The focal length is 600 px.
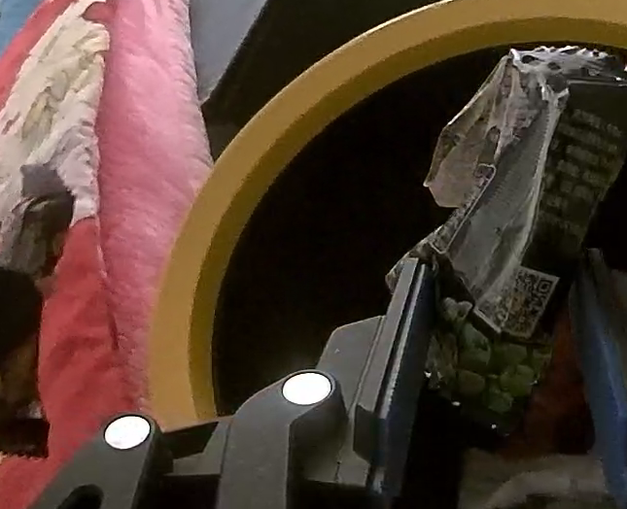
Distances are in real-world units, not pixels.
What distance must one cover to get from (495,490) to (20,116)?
426 mm

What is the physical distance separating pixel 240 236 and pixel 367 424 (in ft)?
0.67

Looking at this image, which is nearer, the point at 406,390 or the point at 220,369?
the point at 406,390

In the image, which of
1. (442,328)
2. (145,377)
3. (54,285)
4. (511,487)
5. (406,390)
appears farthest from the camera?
(511,487)

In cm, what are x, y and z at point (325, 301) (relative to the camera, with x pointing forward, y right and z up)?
(30.5, 0.5, -2.4)

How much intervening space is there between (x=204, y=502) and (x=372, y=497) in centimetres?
2.4

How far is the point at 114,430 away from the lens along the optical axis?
8.1 centimetres

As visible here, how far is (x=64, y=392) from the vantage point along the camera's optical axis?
0.708 ft

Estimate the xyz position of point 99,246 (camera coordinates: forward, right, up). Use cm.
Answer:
(25.9, -9.7, 0.0)

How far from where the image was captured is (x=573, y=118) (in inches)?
3.89

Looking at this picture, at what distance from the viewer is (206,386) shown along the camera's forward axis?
9.41 inches

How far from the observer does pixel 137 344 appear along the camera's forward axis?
0.24 metres

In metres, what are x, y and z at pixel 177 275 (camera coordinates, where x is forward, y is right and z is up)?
(0.261, -0.061, -0.011)

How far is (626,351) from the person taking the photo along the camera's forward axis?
0.271 feet

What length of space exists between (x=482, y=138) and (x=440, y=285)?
0.03m

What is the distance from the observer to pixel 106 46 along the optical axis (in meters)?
0.41

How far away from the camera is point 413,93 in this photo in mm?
279

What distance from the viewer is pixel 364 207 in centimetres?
30.5

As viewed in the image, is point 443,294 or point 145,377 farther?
point 145,377

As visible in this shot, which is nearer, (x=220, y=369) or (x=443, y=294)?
(x=443, y=294)

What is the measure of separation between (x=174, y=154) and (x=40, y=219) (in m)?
0.12

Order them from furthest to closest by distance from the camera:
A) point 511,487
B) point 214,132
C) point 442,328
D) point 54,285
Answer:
point 214,132
point 511,487
point 54,285
point 442,328

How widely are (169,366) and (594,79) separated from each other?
193 millimetres
